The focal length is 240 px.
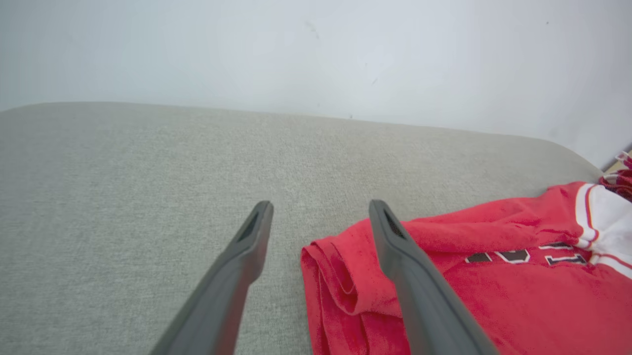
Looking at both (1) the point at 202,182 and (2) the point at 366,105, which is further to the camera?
(2) the point at 366,105

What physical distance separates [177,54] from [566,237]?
618mm

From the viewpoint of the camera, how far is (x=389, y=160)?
30.3cm

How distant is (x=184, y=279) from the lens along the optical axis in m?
0.16

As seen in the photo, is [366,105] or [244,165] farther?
[366,105]

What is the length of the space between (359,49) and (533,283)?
1.553 ft

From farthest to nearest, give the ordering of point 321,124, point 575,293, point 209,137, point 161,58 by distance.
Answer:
point 161,58 → point 321,124 → point 209,137 → point 575,293

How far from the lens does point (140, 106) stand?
0.33m

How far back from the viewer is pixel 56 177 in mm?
206

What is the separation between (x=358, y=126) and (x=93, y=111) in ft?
1.17

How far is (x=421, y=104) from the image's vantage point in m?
0.62

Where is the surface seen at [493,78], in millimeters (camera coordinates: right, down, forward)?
(472, -240, 611)

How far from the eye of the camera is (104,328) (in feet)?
0.44

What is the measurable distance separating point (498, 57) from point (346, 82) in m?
0.39

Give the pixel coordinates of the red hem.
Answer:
(346, 286)

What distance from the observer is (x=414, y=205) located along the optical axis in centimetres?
24.5

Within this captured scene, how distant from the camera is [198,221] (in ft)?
0.63

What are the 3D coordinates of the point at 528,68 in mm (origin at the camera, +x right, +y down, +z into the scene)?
(569, -270, 609)
